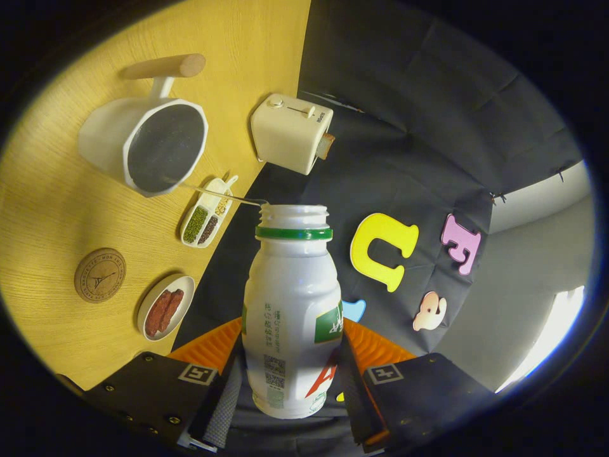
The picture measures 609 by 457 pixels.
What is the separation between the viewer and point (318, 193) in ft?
2.398

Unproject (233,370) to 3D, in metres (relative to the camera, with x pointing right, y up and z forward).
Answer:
(-0.034, -0.081, 0.076)

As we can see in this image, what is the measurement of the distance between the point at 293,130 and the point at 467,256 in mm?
973

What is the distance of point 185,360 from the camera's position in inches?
2.74

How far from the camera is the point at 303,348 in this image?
86 mm

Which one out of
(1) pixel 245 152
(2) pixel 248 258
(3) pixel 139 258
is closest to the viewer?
(3) pixel 139 258

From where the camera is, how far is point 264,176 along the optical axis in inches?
28.44

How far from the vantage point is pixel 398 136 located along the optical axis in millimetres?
806

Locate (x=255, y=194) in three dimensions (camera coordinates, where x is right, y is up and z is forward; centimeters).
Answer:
(-17.2, 13.8, 71.0)

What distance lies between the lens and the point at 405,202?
763 mm

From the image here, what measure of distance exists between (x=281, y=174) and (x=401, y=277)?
2.062 feet

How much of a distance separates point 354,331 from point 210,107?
1.239 feet

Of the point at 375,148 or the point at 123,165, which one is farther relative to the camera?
the point at 375,148

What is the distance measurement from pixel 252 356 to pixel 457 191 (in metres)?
1.093

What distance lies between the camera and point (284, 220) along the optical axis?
3.74 inches

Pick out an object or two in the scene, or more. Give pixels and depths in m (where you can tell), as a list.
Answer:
- table [48, 209]
- small dish [166, 307]: 0.341 m
- cup [150, 146]
- white bottle [292, 305]: 0.087 m
- coaster [101, 275]

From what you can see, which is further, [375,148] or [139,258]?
[375,148]

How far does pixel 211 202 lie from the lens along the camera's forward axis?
1.401 ft
